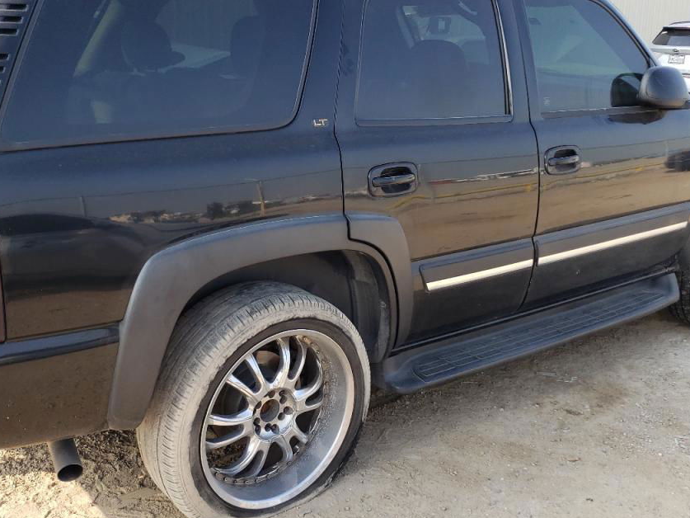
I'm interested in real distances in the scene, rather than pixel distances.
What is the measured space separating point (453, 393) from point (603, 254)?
935mm

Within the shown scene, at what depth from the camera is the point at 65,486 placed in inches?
110

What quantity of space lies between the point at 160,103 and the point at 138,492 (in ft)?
4.59

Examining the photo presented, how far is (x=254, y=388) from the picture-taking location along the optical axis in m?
2.64

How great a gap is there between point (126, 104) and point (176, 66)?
21cm

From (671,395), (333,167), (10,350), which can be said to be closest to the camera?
(10,350)

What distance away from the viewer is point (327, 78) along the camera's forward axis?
261cm

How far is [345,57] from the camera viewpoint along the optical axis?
266 cm

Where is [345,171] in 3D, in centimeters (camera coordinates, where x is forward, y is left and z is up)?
(258, 0, 29)

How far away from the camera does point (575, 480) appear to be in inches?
119

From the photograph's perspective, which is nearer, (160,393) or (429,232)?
(160,393)

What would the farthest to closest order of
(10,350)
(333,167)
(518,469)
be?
(518,469), (333,167), (10,350)

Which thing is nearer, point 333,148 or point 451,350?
point 333,148

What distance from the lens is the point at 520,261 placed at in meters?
3.25

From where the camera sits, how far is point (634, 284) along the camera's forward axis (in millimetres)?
4088

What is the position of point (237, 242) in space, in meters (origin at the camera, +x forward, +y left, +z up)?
(2.32, 0.32, 0.05)

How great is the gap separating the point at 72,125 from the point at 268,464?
4.61ft

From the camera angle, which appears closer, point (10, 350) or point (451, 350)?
point (10, 350)

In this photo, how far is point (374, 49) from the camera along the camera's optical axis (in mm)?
2763

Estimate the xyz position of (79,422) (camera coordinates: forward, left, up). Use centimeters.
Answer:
(223, 76, -47)

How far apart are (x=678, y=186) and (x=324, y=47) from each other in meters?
2.16

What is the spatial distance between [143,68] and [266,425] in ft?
4.14

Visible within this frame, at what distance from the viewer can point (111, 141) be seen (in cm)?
214
